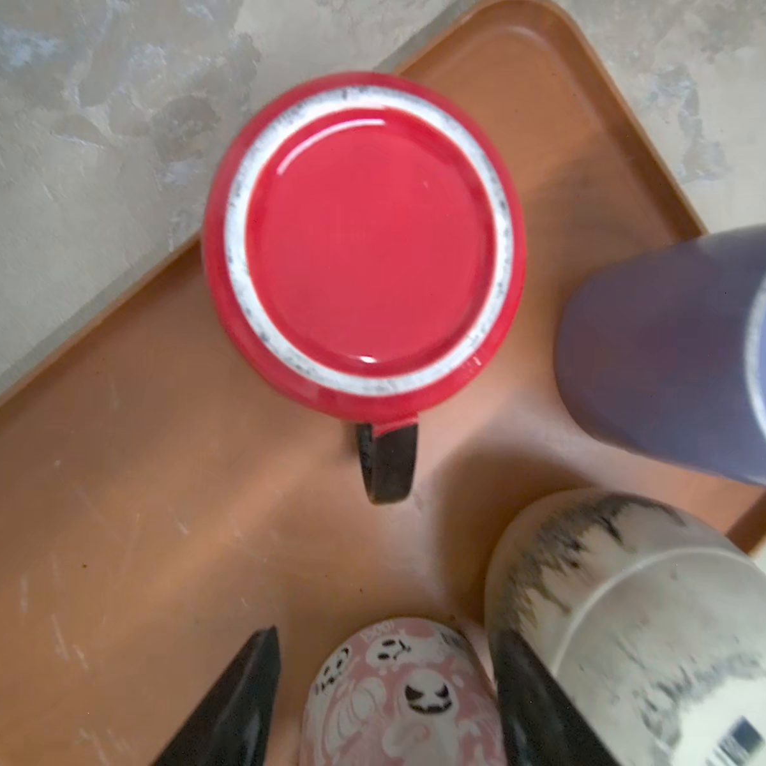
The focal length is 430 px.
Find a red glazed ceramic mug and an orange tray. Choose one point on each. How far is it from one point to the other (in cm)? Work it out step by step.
Red glazed ceramic mug: at (367, 248), depth ≈ 10.4 cm
Orange tray: at (145, 514), depth ≈ 17.9 cm
Difference in the image plane ≈ 12.7 cm
Depth difference = 17.9 − 10.4 = 7.5 cm
Total distance = √(difference in the image plane² + depth difference²) = √(12.7² + 7.5²) = 14.7 cm
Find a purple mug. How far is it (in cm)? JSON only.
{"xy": [758, 357], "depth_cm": 11.9}
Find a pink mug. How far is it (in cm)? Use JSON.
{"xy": [401, 706], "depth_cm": 14.7}
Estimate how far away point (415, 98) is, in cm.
10.3
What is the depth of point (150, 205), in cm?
17.9
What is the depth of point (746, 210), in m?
0.22
